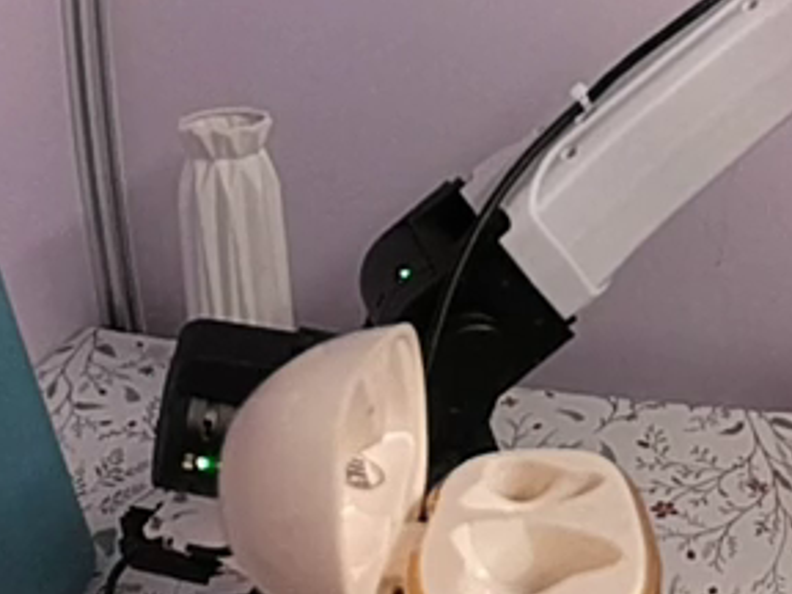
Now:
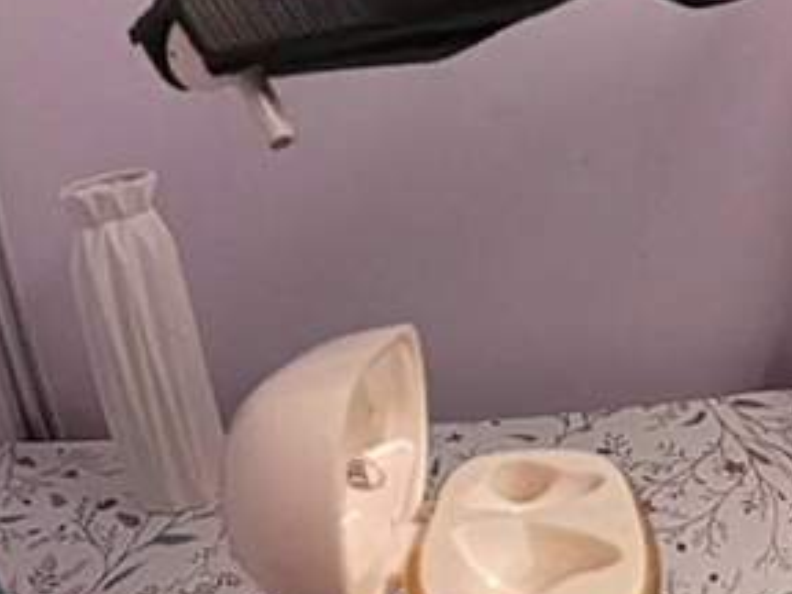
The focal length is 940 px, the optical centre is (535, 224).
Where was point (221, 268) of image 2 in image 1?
[319, 202]
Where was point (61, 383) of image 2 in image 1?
[150, 276]
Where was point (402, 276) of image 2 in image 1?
hidden
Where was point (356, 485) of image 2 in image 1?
on the gripper
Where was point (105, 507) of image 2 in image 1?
hidden
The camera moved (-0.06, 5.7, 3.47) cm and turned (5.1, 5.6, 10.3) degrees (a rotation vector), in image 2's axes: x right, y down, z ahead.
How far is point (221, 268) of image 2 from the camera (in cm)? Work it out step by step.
Match in image 1: (319, 202)
Lens distortion: too large to triangulate
Depth: about 75.5 cm
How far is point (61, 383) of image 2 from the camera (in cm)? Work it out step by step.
Match in image 1: (150, 276)
Lens distortion: too large to triangulate
Depth: about 78.9 cm
